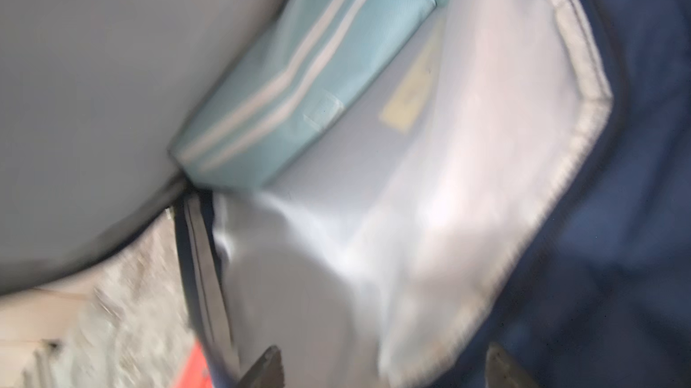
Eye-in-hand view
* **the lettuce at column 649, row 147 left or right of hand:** no lettuce in this image
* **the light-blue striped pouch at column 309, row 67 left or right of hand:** left
